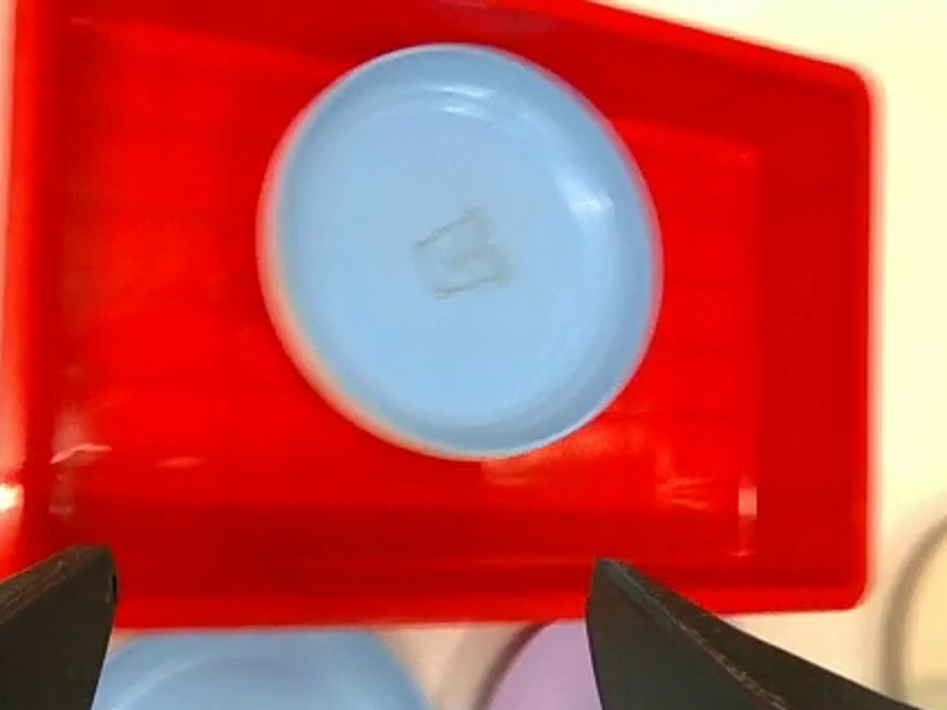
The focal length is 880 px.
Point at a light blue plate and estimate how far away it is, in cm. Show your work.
Location: (462, 251)
Edges: (458, 45), (458, 455)
Size in the image = 455 − 45 = 410 px
Real size ≈ 19.7 cm
Depth = focal length × real size ÷ size in the image = 880 × 19.7 ÷ 410 = 42.3 cm
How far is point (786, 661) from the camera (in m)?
0.097
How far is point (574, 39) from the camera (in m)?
0.422
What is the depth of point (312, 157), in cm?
40.4
